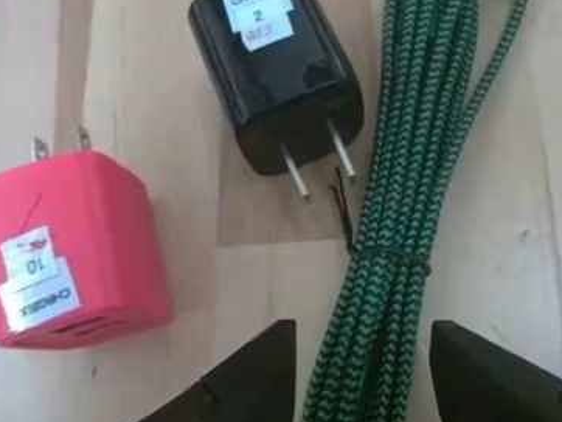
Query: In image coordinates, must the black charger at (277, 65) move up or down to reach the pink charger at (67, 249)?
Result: down
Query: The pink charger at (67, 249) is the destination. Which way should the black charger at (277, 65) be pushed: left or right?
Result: left
